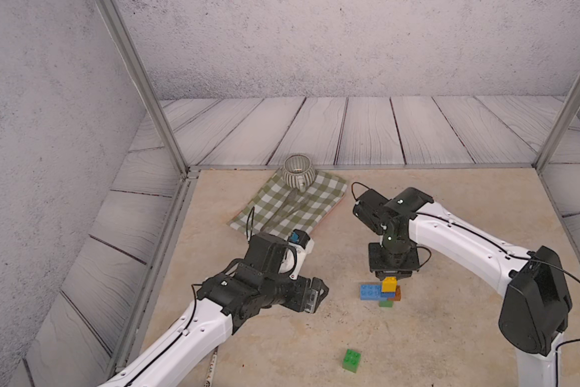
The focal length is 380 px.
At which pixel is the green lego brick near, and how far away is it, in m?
(351, 360), 0.812 m
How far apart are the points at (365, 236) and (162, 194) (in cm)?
63.3
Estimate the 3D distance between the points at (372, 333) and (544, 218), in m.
0.622
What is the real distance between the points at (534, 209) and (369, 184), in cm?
50.1
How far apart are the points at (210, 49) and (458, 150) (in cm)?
80.2
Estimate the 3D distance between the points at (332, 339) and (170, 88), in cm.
79.8
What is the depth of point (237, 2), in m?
0.887
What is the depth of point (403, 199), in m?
0.640
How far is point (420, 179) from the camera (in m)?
1.209
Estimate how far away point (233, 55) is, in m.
0.985
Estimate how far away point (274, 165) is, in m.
1.266
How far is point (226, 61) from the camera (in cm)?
99.5
